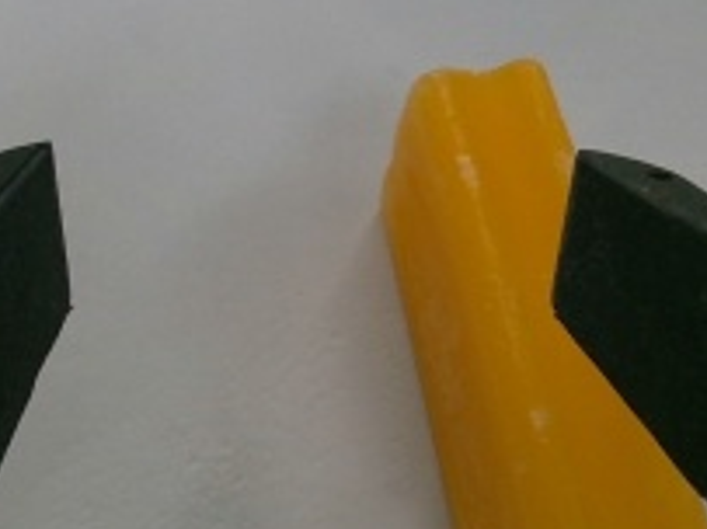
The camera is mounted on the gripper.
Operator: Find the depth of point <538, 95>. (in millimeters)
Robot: 166
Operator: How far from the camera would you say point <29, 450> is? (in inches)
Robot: 7.4
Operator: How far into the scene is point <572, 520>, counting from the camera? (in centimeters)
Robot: 13.6
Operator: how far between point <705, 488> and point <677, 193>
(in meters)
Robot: 0.033
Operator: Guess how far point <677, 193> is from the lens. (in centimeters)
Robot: 9.5
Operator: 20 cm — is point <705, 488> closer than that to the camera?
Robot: Yes
